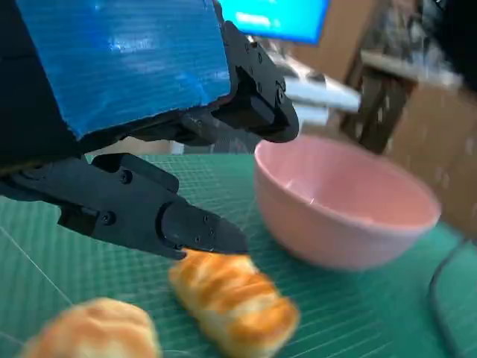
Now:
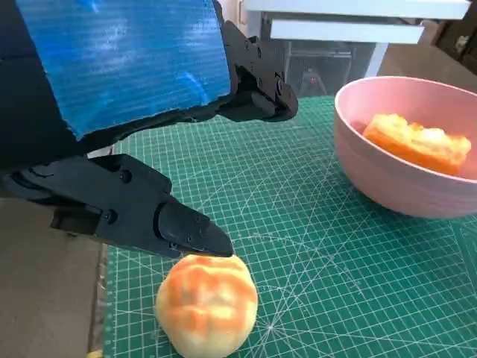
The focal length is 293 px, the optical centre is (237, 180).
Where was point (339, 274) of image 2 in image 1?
hidden
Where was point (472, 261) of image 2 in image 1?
[378, 311]
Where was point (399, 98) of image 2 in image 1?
[310, 157]
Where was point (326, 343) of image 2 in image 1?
out of view
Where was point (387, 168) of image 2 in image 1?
[299, 215]
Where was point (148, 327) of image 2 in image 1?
out of view
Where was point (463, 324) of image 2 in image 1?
out of view
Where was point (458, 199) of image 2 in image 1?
[362, 246]
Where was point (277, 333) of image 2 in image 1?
out of view
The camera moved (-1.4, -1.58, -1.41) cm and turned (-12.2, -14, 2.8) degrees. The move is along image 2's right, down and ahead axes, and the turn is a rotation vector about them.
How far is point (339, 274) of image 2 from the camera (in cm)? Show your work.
Same point in image 1: hidden, so can't triangulate
Depth by eye ≈ 26.3 cm
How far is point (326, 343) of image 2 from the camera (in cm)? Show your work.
Same point in image 1: out of view, so can't triangulate
Depth by eye ≈ 22.0 cm
